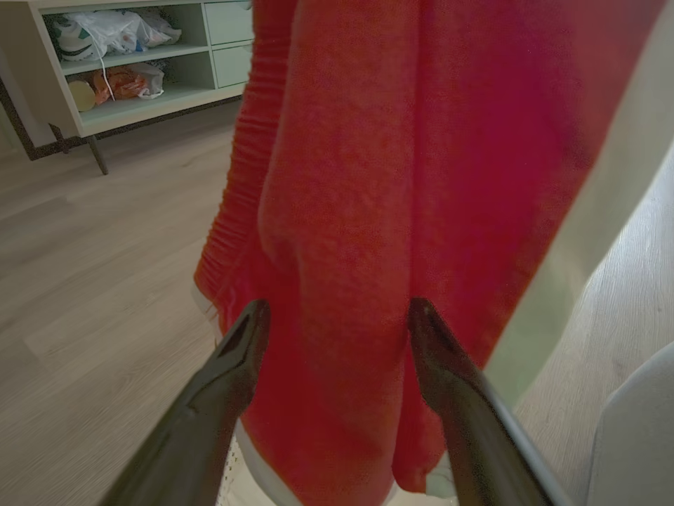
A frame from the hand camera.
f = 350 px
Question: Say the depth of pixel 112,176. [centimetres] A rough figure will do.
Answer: Roughly 123 cm.

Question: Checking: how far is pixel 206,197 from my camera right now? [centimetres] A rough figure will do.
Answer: 112 cm from the camera.

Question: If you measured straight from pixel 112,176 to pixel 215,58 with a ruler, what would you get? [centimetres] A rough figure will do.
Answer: 63 cm

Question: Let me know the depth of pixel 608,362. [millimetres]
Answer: The camera is 655 mm from pixel 608,362.

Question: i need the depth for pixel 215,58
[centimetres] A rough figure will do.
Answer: Around 140 cm.

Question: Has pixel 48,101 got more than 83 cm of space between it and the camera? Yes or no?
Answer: Yes.

